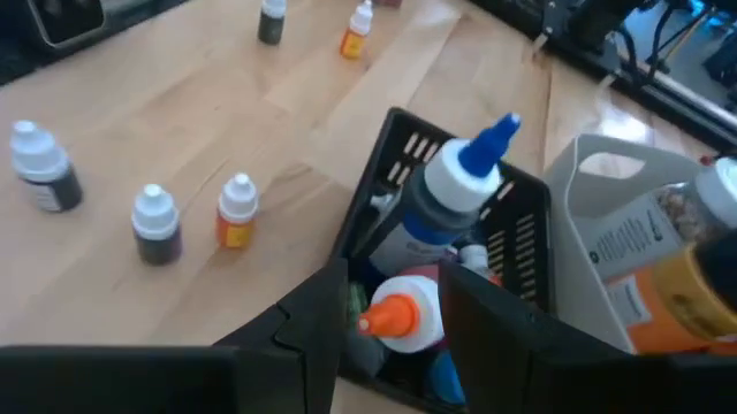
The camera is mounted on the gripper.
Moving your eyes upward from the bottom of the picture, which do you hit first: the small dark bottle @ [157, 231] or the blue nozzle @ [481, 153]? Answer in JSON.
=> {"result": "the small dark bottle"}
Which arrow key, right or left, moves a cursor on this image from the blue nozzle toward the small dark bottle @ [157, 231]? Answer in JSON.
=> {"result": "left"}
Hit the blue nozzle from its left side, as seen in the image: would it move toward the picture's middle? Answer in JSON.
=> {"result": "no"}
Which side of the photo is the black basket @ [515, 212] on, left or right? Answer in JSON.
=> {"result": "right"}
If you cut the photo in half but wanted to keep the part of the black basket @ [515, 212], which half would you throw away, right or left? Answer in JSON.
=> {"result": "left"}
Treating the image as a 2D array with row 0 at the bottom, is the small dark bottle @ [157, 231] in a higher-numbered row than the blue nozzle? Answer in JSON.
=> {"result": "no"}
